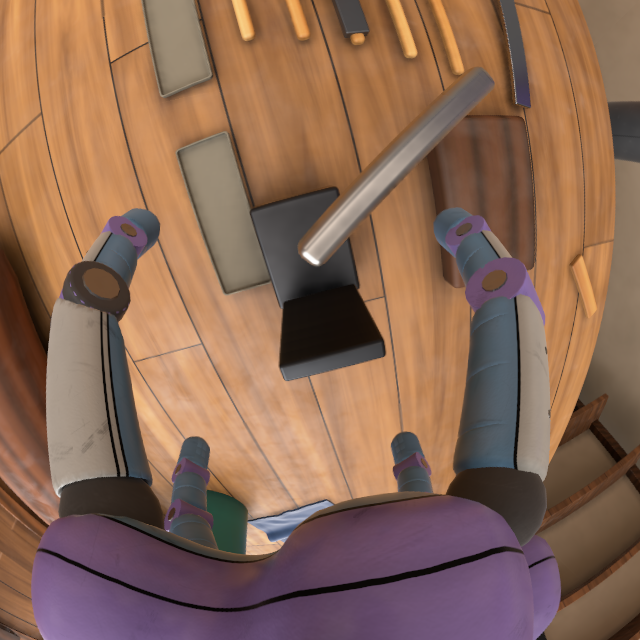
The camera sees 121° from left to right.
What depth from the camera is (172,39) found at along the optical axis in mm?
180

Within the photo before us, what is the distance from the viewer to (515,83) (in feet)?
0.690

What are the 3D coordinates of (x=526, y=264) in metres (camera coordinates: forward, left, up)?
(0.288, -0.239, 0.064)

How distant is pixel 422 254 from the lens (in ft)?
1.025

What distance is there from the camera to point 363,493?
20.34 inches

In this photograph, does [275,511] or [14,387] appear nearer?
[14,387]

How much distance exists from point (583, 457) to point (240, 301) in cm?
191.7

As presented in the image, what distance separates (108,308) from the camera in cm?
6.8

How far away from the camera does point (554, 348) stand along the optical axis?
1.306 ft

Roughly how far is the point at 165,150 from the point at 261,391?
1.003 ft

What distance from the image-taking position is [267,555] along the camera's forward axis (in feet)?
0.135

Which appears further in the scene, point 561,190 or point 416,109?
point 561,190

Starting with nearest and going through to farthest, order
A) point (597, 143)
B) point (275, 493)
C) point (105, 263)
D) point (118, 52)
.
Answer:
1. point (105, 263)
2. point (118, 52)
3. point (597, 143)
4. point (275, 493)

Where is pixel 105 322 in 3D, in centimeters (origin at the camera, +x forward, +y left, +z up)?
(6.4, 5.5, -0.1)

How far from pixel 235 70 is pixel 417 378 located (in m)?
0.423

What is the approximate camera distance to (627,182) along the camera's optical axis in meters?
0.842

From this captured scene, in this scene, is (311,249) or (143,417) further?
(143,417)

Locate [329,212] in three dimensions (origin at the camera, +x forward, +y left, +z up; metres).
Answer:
(0.148, -0.005, 0.055)

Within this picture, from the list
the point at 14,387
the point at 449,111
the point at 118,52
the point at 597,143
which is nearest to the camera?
the point at 449,111

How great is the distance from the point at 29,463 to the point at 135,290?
11.13 inches

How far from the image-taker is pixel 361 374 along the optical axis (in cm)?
37.9

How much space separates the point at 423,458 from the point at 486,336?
0.497ft

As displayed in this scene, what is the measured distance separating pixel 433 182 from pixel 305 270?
0.517 ft
